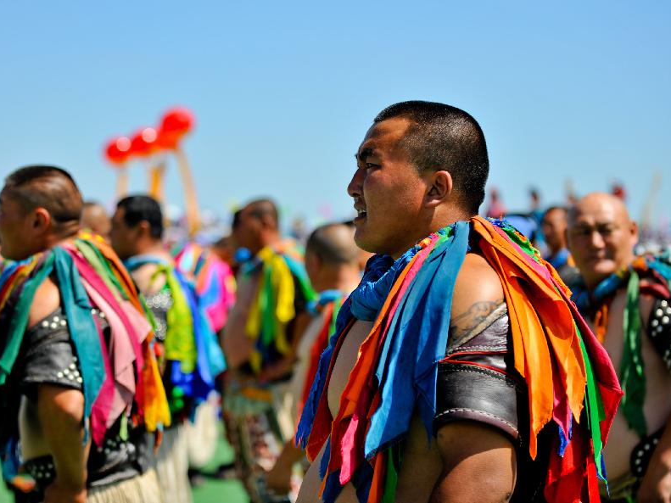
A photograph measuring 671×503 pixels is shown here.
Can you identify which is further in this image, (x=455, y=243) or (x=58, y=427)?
(x=58, y=427)

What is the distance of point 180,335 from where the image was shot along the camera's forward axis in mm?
5078

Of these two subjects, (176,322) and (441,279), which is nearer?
(441,279)

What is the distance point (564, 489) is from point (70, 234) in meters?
2.65

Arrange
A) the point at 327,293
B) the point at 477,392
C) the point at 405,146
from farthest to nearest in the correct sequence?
the point at 327,293 → the point at 405,146 → the point at 477,392

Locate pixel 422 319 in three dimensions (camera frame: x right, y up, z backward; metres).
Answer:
(0.21, -0.16, -1.97)

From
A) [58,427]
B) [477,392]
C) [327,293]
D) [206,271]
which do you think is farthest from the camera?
[206,271]

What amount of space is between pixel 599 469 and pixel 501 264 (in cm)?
60

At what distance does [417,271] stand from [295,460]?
260 cm

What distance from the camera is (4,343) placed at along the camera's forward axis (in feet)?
11.3

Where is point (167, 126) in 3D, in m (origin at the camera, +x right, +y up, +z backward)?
(-3.23, 2.40, -15.87)

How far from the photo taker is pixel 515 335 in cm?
192

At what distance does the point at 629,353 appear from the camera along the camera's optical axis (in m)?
3.82

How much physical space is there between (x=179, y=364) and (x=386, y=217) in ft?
10.2

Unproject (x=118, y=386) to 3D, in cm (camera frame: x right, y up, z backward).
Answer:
(-95, -59, -361)

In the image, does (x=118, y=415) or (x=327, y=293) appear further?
(x=327, y=293)

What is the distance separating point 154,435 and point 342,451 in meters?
2.44

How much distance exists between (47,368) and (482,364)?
2.05m

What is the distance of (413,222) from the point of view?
223 cm

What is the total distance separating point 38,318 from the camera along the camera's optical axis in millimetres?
3397

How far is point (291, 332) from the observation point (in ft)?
21.8

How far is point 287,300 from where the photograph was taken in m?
6.55

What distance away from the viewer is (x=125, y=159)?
1681 cm
